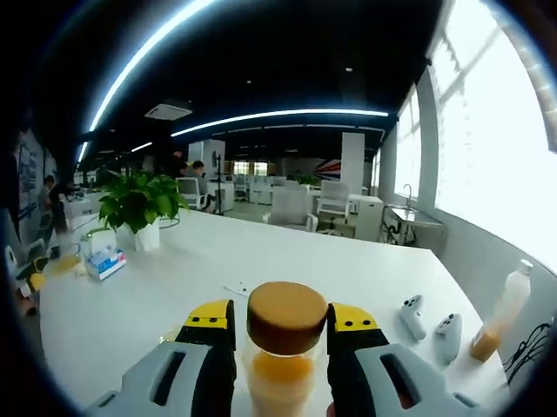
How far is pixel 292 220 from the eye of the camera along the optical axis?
248.8 cm

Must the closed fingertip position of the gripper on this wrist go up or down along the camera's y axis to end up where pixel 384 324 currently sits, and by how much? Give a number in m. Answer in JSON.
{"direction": "down", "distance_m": 0.189}

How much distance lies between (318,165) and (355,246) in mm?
4295

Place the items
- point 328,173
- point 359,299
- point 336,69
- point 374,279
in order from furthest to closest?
point 328,173 → point 336,69 → point 374,279 → point 359,299

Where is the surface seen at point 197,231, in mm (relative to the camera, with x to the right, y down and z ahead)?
(-449, 84, 849)

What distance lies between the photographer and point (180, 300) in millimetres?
361

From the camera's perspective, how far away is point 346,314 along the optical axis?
0.270ft

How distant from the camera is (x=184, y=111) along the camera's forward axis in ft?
10.251

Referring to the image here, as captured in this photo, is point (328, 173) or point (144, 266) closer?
point (144, 266)

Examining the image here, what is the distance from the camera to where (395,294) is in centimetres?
42.1

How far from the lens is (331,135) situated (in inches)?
182.14

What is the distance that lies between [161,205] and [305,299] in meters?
0.605

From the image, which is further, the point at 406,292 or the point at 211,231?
the point at 211,231

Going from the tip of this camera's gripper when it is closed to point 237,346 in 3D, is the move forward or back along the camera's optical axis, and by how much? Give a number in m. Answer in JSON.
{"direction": "forward", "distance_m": 0.137}

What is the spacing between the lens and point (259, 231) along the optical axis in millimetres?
921

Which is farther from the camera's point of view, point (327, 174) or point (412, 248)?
point (327, 174)

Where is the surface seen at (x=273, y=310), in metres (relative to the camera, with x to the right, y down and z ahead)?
(-0.007, 0.052, 0.090)

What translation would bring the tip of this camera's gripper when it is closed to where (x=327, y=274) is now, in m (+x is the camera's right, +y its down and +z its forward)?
(0.117, 0.131, 0.420)

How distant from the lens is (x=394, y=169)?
11.584ft

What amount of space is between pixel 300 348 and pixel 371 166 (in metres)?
5.507

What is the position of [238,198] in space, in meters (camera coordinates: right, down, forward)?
(-1.345, -0.459, 5.080)

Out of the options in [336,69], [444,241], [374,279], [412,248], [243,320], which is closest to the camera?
[243,320]

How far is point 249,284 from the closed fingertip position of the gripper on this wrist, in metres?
0.388

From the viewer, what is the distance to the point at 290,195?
253.2 cm

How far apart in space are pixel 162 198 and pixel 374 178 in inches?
202.38

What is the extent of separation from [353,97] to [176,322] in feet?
13.255

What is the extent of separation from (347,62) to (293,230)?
2.681 m
